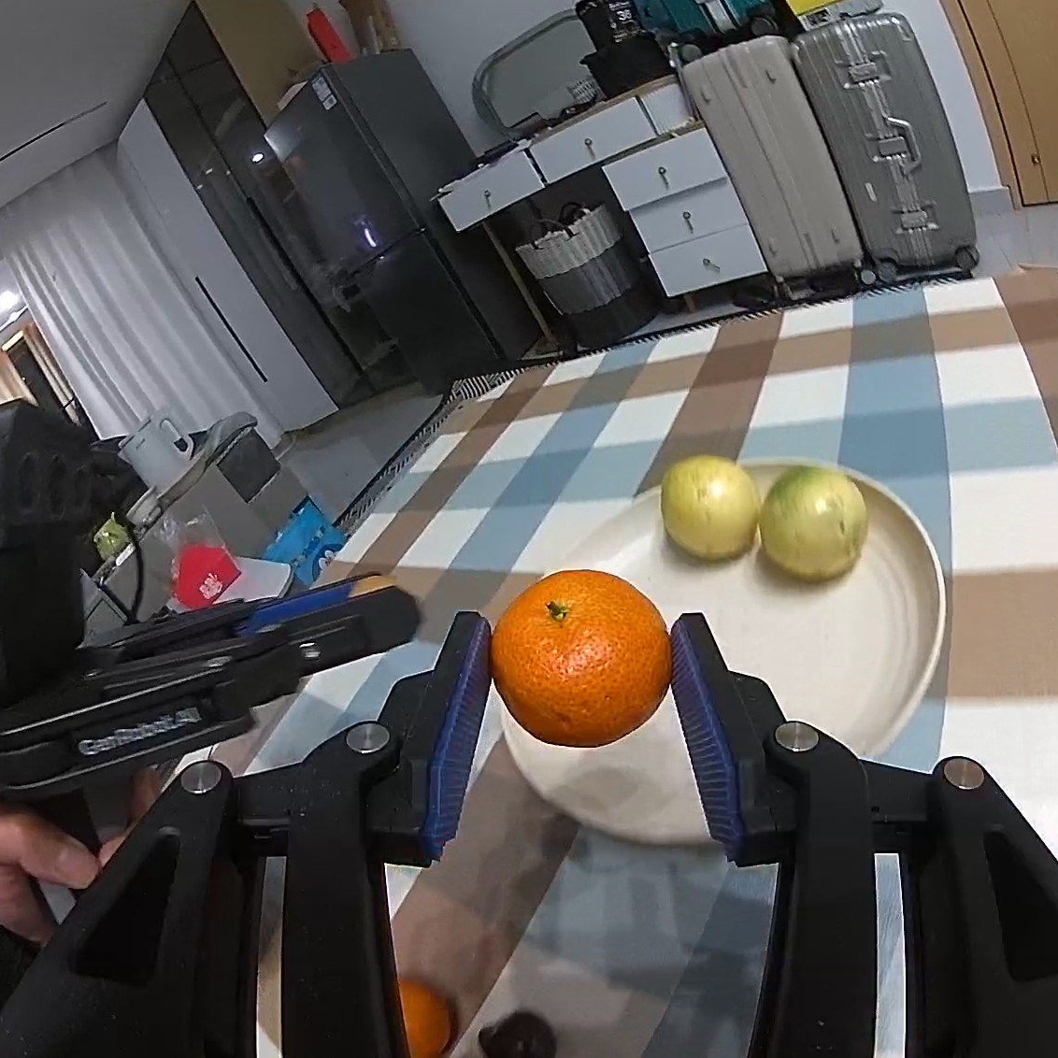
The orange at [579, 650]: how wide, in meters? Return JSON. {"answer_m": 0.038}
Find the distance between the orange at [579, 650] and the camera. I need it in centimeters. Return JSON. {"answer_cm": 11.2}
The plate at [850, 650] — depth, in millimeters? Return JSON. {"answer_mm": 208}
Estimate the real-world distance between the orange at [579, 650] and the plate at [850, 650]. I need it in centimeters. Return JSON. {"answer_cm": 14.9}
